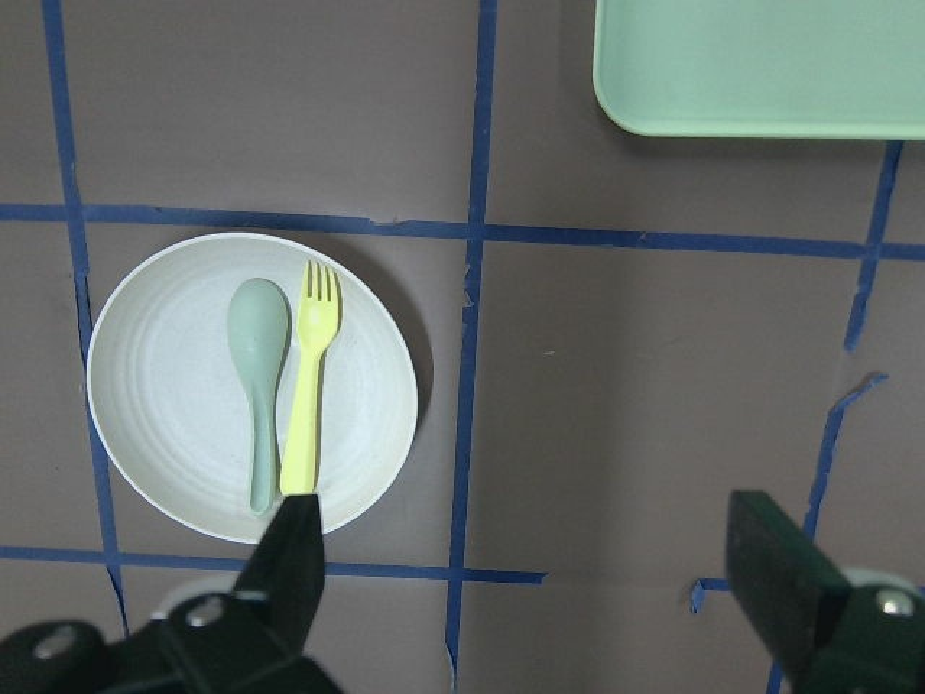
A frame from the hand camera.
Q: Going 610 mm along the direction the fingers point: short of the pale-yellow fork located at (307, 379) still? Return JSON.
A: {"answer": false}
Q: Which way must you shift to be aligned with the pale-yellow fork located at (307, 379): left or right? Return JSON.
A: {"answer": "left"}
